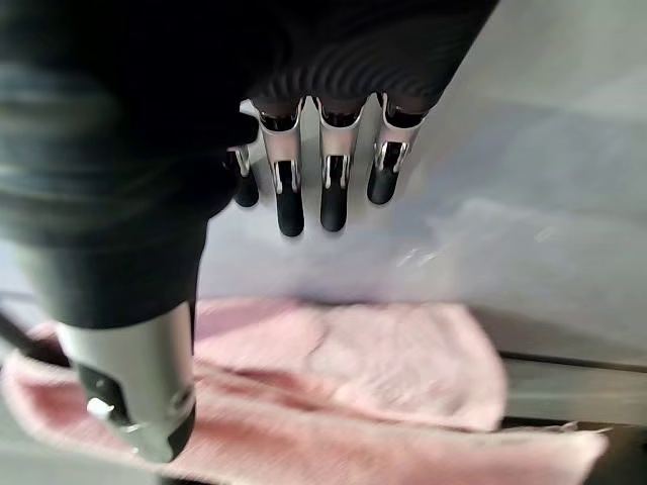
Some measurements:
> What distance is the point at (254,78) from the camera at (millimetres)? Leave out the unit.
62
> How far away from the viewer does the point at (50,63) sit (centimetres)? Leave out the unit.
4.1
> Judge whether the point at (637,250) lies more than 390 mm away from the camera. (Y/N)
N
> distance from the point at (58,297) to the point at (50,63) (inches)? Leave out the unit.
1.6
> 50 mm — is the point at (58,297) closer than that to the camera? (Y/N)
N
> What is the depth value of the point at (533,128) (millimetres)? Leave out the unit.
151
